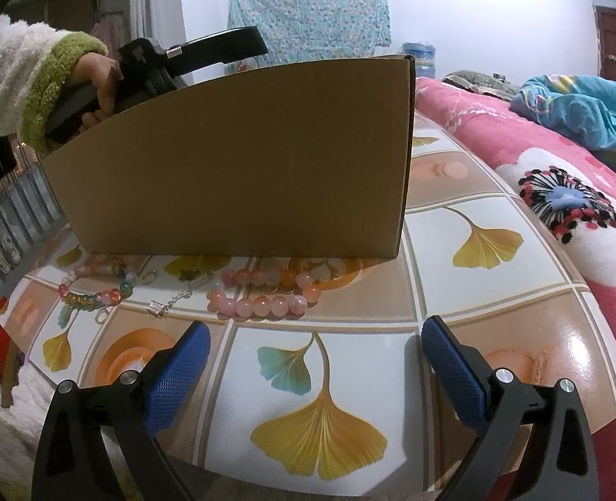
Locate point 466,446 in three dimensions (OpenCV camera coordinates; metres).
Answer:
(0.062, 0.078, 0.067)

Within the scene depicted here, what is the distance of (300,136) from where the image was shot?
0.113 metres

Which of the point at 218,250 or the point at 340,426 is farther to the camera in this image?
the point at 218,250

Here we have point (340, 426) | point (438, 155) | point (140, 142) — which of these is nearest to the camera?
point (340, 426)

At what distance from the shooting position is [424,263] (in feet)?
0.475

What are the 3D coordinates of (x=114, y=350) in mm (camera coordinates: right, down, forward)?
(-121, 62, 122)

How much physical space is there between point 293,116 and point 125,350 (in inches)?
6.30

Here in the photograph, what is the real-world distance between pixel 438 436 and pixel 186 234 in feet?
0.603

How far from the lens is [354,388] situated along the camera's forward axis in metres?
0.101

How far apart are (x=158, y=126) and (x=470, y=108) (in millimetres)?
516

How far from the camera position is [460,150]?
0.795ft

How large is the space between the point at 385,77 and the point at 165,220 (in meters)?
0.156

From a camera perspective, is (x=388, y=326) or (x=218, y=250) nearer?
(x=388, y=326)

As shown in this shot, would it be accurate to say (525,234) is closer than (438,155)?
Yes

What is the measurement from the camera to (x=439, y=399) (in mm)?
87

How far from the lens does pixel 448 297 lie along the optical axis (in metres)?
0.121

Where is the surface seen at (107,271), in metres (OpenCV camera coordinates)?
(-0.177, 0.018, 0.182)

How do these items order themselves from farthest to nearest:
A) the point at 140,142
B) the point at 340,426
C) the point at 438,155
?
1. the point at 438,155
2. the point at 140,142
3. the point at 340,426

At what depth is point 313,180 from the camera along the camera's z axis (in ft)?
0.420

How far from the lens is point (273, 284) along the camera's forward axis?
0.146 m

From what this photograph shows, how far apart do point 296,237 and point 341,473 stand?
0.415 ft

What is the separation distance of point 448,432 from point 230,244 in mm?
162

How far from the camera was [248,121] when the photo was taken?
0.359ft
